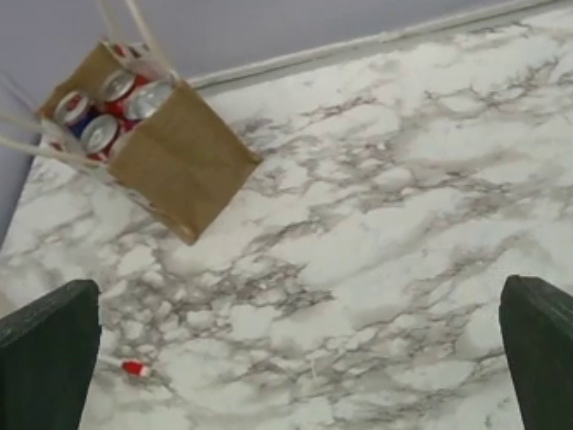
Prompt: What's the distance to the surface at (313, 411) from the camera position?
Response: Its depth is about 0.648 metres.

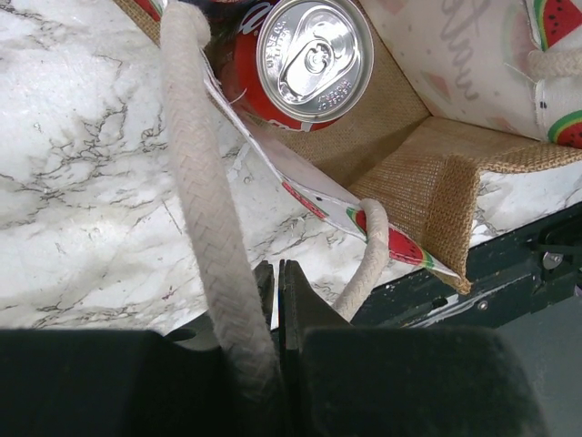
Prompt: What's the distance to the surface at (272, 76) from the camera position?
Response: Its depth is about 0.149 metres.

